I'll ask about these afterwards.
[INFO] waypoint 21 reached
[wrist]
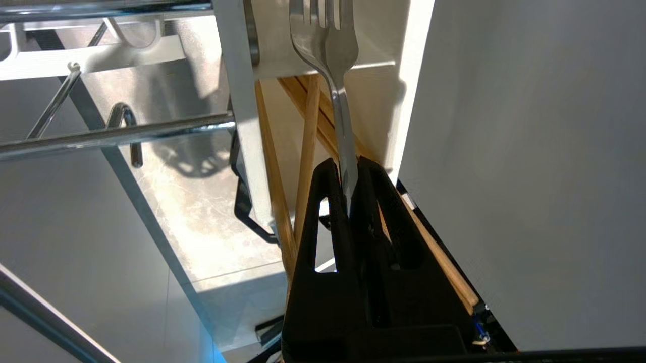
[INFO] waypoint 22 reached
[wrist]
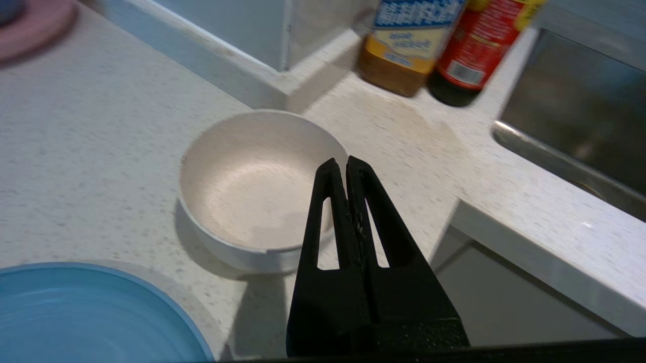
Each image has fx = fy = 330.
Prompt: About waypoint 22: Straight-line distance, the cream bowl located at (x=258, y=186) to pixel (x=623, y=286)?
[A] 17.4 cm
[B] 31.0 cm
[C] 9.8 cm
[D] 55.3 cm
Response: B

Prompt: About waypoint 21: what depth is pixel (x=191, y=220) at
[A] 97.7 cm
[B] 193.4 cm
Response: A

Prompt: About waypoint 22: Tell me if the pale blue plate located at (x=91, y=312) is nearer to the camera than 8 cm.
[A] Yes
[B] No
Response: B

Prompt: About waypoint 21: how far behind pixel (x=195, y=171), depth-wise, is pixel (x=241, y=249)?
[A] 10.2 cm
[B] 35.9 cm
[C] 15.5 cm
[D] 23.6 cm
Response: D

